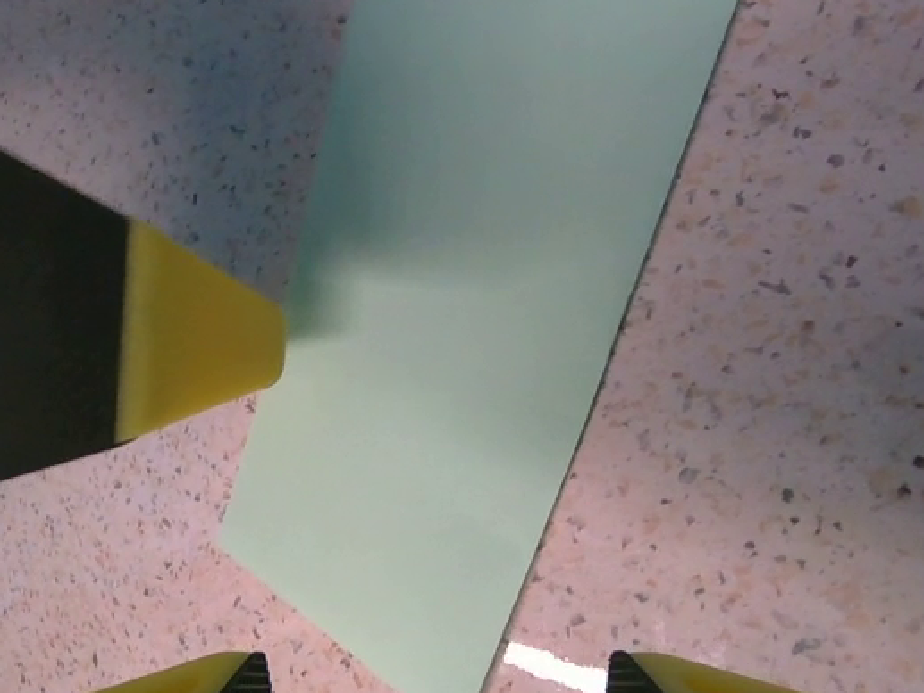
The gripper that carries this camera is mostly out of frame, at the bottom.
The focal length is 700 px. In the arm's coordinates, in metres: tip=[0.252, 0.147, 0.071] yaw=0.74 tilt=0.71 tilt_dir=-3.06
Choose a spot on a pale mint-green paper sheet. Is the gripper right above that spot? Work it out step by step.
Pale mint-green paper sheet: pixel (506, 129)
Spot straight below the gripper: (613, 578)
Offset right in the picture ≈ -0.024 m
Offset up in the picture ≈ 0.097 m
Picture right, in the arm's axes = (cos(yaw), sin(yaw)) = (cos(0.74), sin(0.74)) = (0.738, 0.674)
Picture up, in the arm's axes = (-sin(yaw), cos(yaw)) = (-0.674, 0.738)
Move = offset right × picture right + offset up × picture up = -0.024 × (0.738, 0.674) + 0.097 × (-0.674, 0.738) = (-0.083, 0.055) m
Goal = tip + move = (0.252, 0.147) + (-0.083, 0.055) = (0.169, 0.202) m
Length of the move = √((-0.083)² + 0.055²) = 0.100 m
Lined up (within 0.02 m)? 0.100 ≥ 0.02, so no
